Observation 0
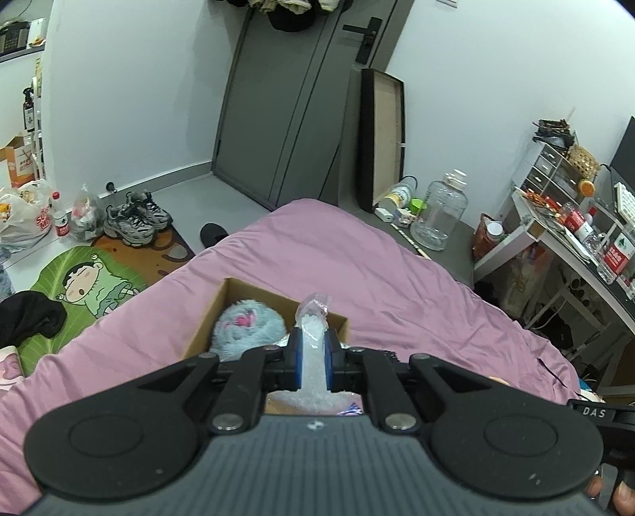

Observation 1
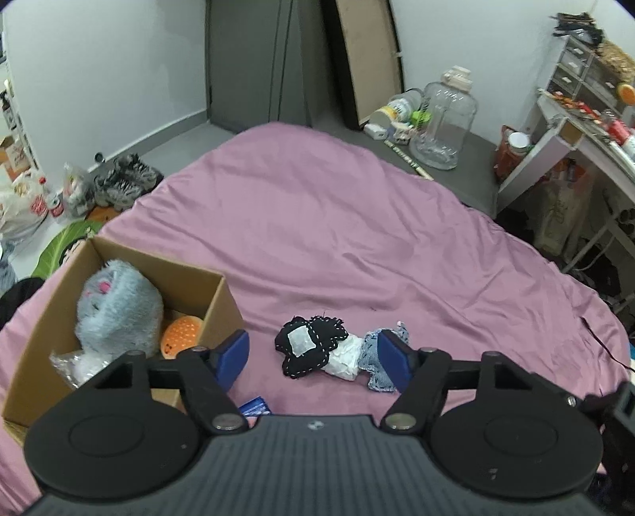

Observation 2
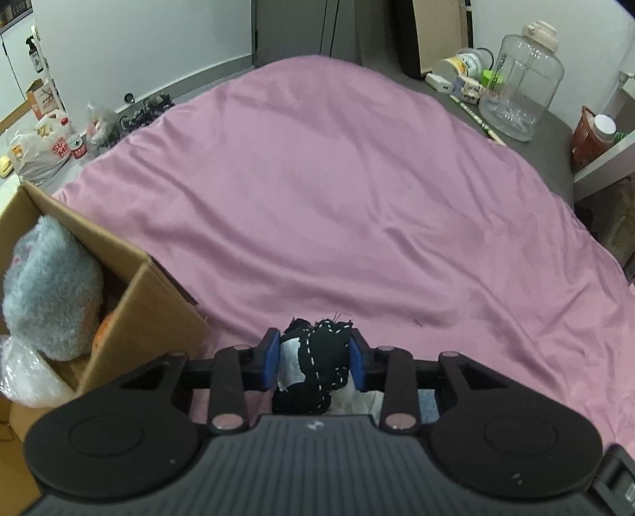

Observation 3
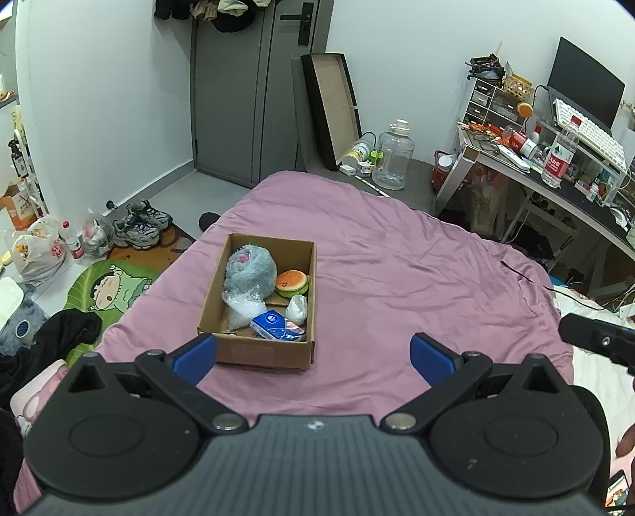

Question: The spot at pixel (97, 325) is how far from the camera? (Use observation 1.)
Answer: Roughly 18.3 centimeters from the viewpoint.

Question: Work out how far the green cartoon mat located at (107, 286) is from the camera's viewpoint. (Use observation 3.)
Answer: Depth: 95.9 centimeters.

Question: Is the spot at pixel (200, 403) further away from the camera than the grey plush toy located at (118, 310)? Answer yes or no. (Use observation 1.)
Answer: No.

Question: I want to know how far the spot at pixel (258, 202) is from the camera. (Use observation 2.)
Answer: 22.7 centimeters, roughly.

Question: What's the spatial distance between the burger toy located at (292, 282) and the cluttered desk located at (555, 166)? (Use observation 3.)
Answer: 71.5 centimeters

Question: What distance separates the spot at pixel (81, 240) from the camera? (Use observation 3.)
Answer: Roughly 100.7 centimeters from the viewpoint.

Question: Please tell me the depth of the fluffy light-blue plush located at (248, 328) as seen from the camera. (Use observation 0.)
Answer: The camera is 30.1 centimeters from the fluffy light-blue plush located at (248, 328).

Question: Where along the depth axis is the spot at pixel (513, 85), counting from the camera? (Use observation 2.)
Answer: That's 32.1 centimeters.

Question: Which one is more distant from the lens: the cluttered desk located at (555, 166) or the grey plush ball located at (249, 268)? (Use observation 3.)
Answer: The cluttered desk is further away.

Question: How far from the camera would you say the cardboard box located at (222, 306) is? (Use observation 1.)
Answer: That's 19.9 centimeters.

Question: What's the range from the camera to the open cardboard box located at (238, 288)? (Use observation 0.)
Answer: Roughly 32.4 centimeters.

